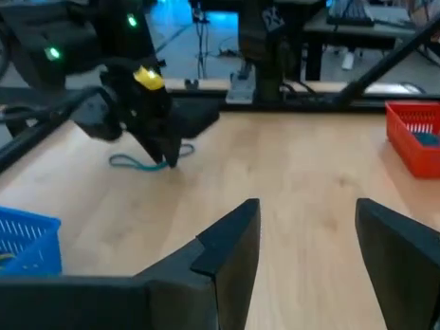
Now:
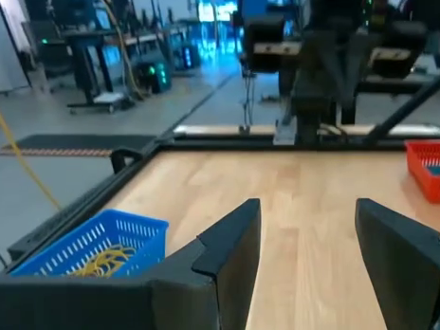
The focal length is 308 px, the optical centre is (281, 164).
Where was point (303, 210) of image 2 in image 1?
[263, 189]
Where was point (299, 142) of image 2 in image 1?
[258, 101]
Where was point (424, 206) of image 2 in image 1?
[408, 182]
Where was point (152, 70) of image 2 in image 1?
hidden
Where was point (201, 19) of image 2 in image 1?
out of view
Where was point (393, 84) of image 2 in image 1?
[365, 37]
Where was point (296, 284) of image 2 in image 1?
[252, 300]
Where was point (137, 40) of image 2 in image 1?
out of view
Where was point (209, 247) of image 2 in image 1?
on the gripper
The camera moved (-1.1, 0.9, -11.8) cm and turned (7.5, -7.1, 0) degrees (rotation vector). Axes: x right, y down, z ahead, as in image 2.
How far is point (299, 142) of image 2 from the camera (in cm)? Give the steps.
Same point in image 1: (258, 101)
Lens distortion: small
With the camera's turn undone = (258, 101) rotated by (-7.5, 7.1, 0) degrees = (296, 142)
Shift in x = 296 − 299 = -3 px, too small to triangulate
Depth ≈ 72.5 cm
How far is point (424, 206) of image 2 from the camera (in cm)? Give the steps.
Same point in image 1: (408, 182)
Lens distortion: small
With the camera's turn undone = (408, 182) rotated by (-7.5, 7.1, 0) degrees = (458, 226)
Shift in x = 458 − 424 = 34 px
Pixels from centre = 458 − 281 = 177 px
Depth = (focal length × move right − pixels from centre × move ahead) ÷ shift = (308 × (-1.1) − 177 × (-11.8)) ÷ 34 = (-338.8 − (-2088.6)) ÷ 34 = 1749.8 ÷ 34 = 51.5 cm
